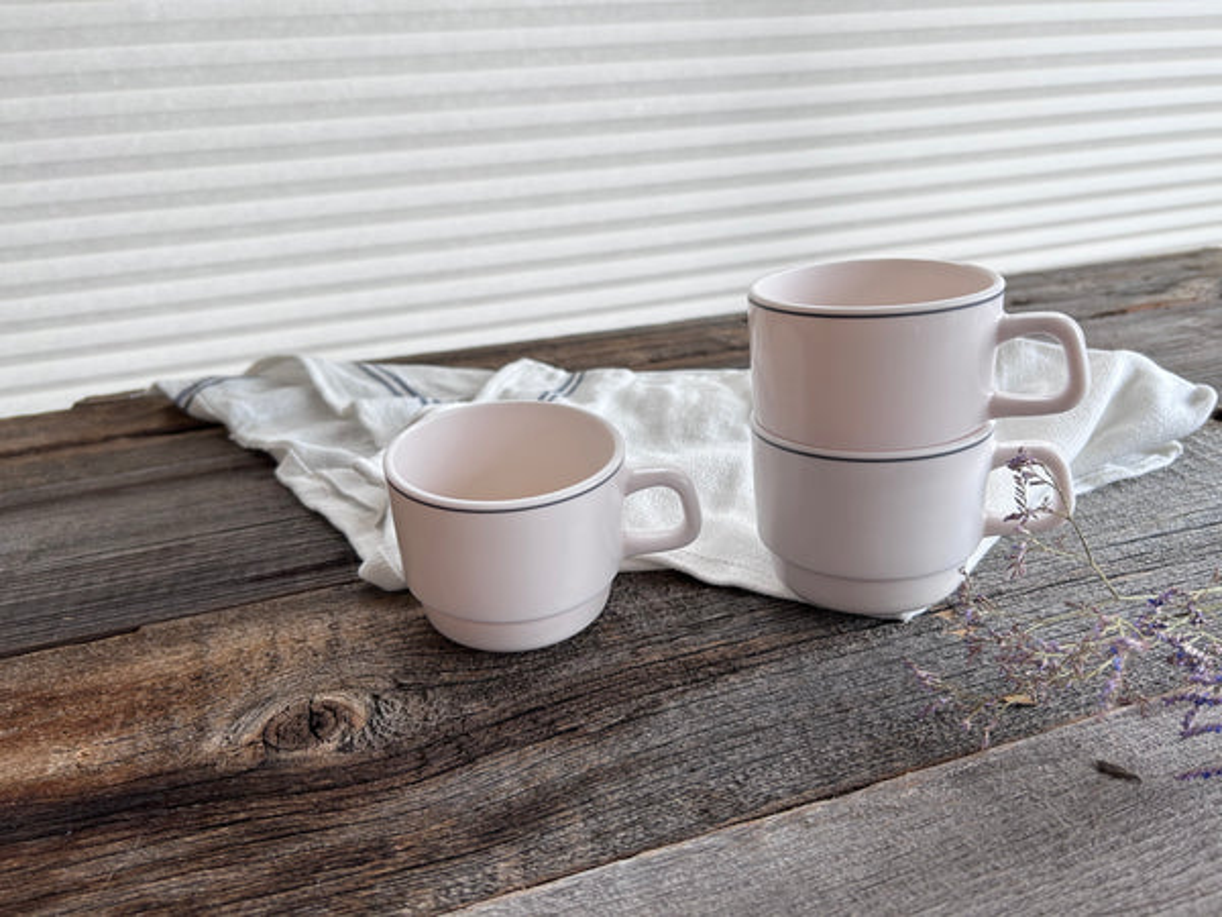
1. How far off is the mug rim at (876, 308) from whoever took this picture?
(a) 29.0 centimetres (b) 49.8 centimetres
b
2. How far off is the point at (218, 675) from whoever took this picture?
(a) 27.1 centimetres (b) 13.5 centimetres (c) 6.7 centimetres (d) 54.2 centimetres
d
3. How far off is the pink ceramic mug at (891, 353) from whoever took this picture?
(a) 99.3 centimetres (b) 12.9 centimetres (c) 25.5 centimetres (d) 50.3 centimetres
d
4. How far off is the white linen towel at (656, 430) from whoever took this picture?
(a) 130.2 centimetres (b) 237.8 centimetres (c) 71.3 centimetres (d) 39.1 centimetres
c
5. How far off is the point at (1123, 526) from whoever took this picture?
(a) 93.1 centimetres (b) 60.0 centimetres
b
